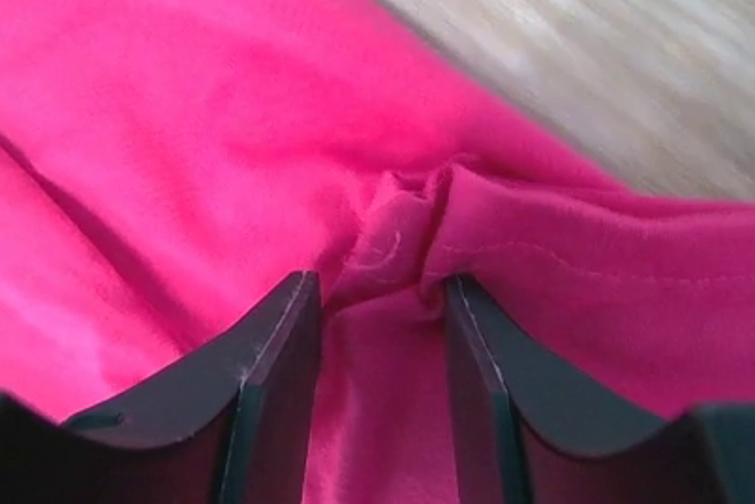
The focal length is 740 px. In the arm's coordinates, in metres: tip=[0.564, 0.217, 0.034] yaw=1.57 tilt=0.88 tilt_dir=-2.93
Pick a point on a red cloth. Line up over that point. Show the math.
Red cloth: pixel (91, 106)
Going straight down, the gripper lands at: (379, 292)
Offset right in the picture ~ -0.071 m
Offset up in the picture ~ 0.040 m
Picture right, in the arm's axes = (cos(yaw), sin(yaw)) = (cos(1.57), sin(1.57)) = (0.001, 1.000)
Picture up, in the arm's axes = (-sin(yaw), cos(yaw)) = (-1.000, 0.001)
Move = offset right * picture right + offset up * picture up = -0.071 * (0.001, 1.000) + 0.040 * (-1.000, 0.001) = (-0.040, -0.071) m
Goal = tip + move = (0.564, 0.217) + (-0.040, -0.071) = (0.524, 0.146) m
Length of the move = sqrt((-0.040)**2 + (-0.071)**2) = 0.081 m
Already lined up (within 0.02 m)? 0.081 >= 0.02, so no
